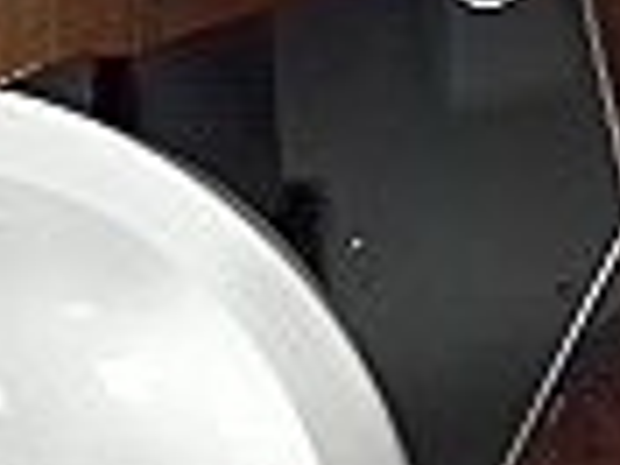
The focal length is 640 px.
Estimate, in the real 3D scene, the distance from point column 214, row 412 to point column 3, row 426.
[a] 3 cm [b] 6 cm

b

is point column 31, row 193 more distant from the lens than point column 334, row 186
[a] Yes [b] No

b

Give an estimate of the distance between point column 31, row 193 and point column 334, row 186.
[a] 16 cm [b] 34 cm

b

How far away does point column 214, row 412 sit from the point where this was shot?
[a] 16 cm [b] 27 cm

a

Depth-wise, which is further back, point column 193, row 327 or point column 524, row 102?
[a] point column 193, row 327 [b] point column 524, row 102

b

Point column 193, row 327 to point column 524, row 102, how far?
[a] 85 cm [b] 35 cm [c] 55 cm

b

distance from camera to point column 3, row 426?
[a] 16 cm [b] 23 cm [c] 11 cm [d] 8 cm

a

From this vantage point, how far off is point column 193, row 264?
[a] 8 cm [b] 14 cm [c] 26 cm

b

